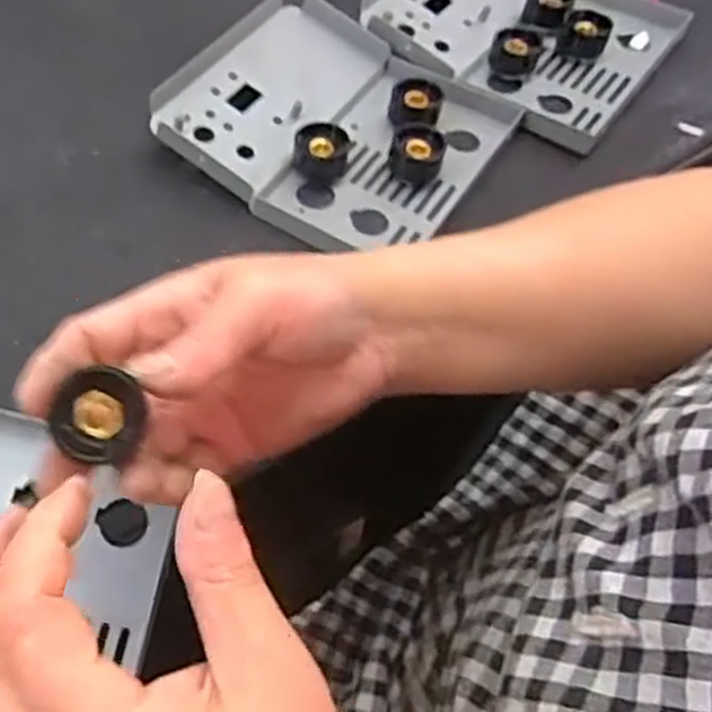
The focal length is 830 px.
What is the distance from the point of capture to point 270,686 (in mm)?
207

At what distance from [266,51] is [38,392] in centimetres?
31.8

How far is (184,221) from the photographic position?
1.432 ft

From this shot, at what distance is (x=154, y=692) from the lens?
196 millimetres

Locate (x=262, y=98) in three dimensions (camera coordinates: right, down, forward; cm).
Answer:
(-5.6, -15.3, 47.9)

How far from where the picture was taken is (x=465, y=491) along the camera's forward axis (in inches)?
22.17

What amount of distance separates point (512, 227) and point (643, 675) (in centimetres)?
17.1

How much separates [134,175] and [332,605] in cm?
26.2

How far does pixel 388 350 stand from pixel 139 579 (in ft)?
0.446

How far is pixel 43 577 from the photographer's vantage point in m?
0.192

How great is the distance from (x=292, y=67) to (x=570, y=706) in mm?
379

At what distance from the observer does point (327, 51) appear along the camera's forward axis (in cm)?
52.0

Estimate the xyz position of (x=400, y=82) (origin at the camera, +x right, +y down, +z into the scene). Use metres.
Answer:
(0.025, -0.167, 0.507)

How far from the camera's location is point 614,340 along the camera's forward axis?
13.89 inches

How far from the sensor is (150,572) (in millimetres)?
334

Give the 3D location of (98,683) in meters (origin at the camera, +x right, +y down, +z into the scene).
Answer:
(-0.060, 0.075, 0.189)

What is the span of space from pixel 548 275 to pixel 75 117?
29.8 centimetres

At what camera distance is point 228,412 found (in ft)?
0.987
